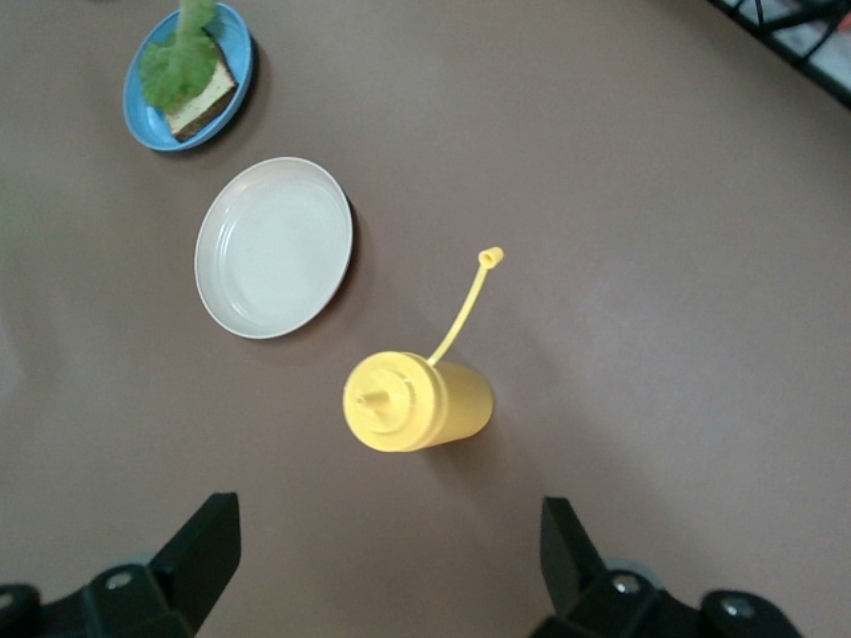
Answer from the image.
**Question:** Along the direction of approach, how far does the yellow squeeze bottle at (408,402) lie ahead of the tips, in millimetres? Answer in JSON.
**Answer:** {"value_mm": 138}

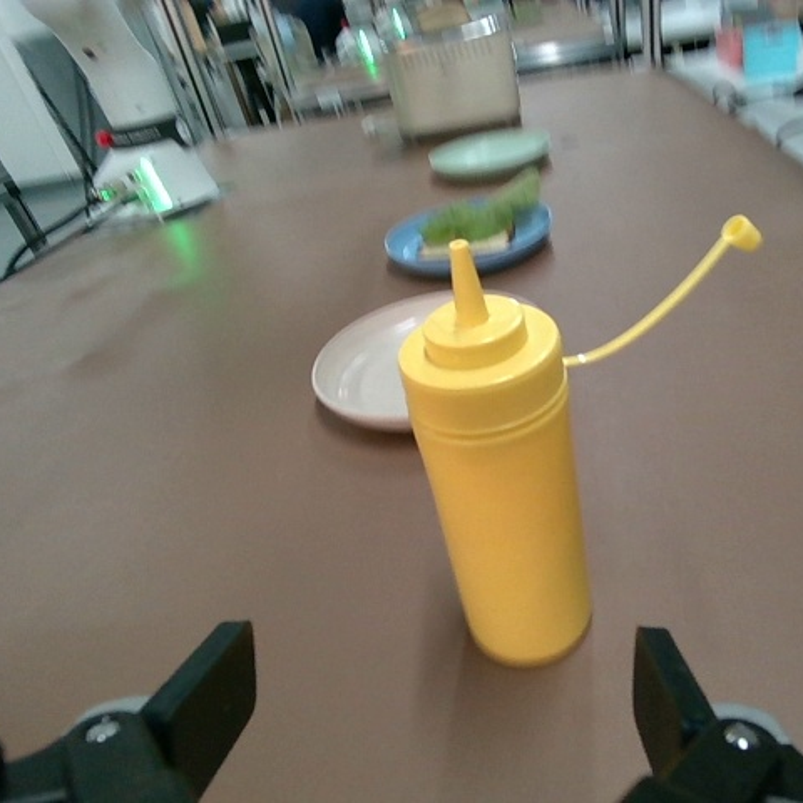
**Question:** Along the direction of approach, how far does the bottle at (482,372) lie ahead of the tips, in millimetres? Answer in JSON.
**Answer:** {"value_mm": 63}

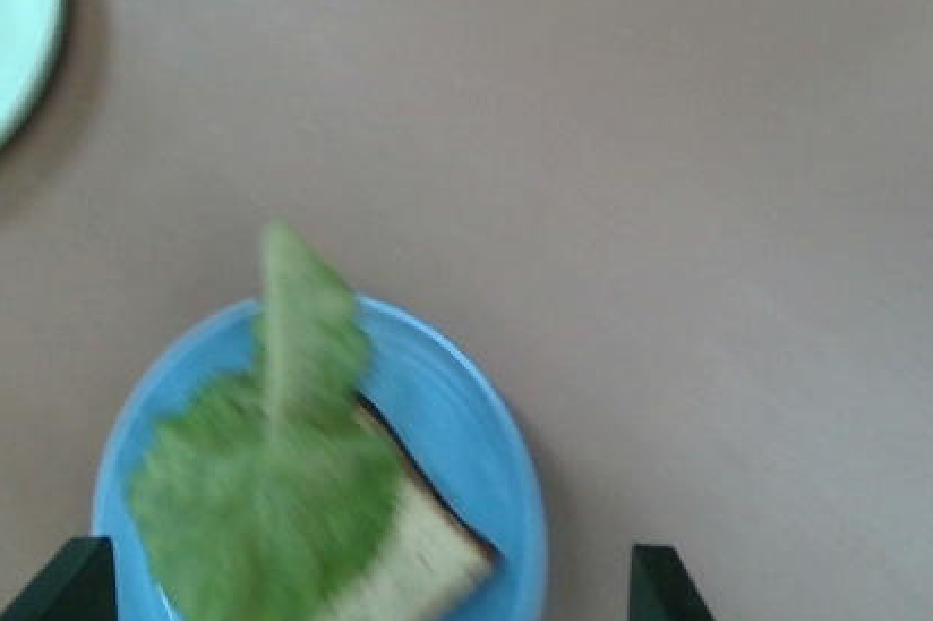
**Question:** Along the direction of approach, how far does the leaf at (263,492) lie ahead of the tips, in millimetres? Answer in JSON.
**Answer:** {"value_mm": 185}

